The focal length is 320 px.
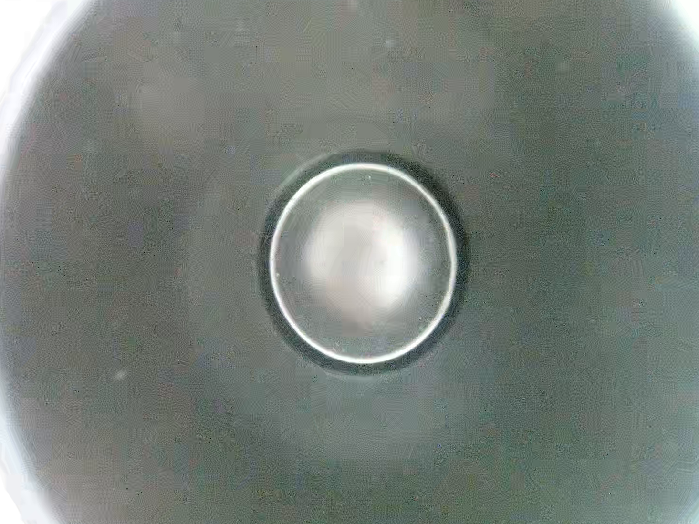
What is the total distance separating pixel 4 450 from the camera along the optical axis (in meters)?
0.058

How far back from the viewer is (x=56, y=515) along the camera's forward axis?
0.191ft

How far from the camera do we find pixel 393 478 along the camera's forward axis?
0.093m

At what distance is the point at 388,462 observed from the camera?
0.097 meters

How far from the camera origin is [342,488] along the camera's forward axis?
0.069 m
